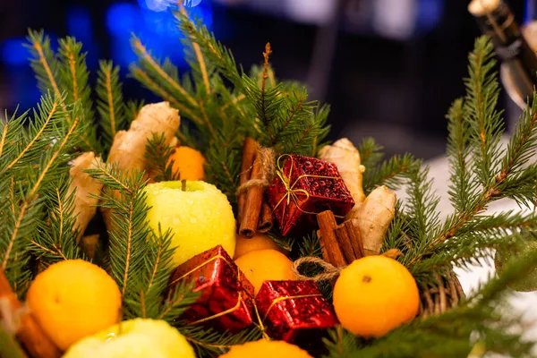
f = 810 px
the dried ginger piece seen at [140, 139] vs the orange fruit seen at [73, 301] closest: the orange fruit
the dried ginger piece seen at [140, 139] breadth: 0.046 m
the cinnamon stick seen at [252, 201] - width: 0.013 m
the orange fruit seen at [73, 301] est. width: 0.062 m
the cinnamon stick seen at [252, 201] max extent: 0.076 m
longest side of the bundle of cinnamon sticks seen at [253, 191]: 0.081 m
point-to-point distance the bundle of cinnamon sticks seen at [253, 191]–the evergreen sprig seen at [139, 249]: 0.122 m
